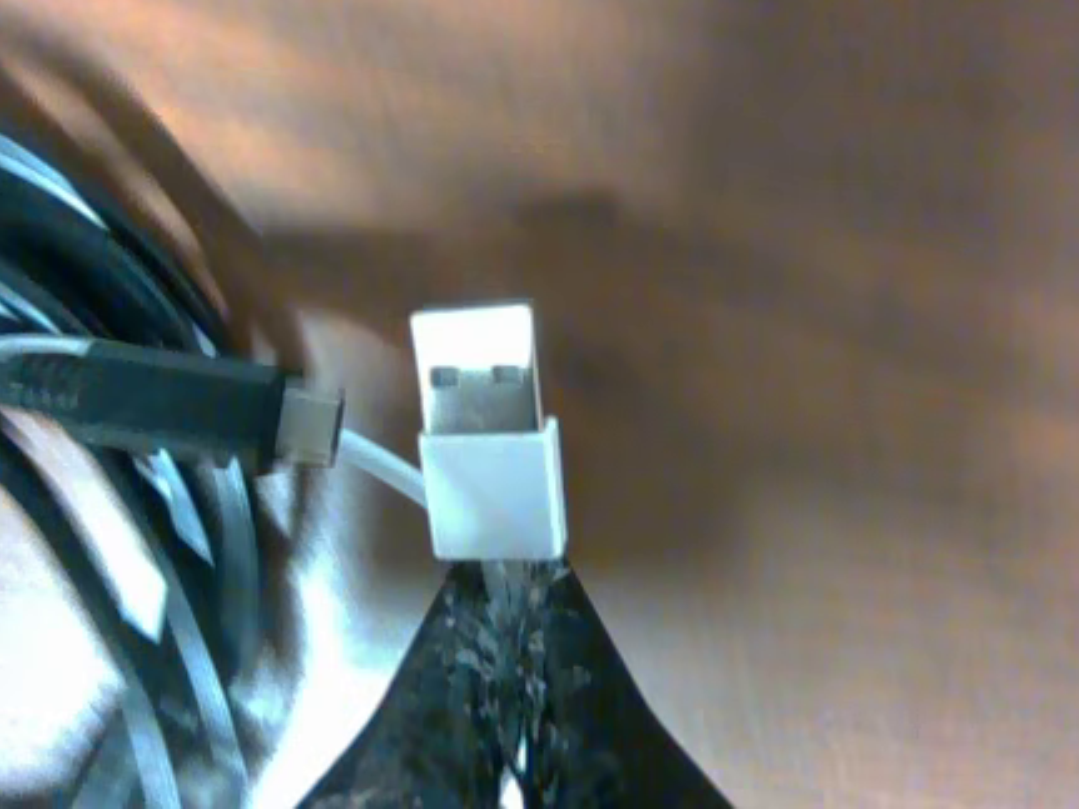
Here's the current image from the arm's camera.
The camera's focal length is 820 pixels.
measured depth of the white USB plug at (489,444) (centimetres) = 8.4
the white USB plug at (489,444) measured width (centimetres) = 1.4
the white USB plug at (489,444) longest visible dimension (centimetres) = 2.7
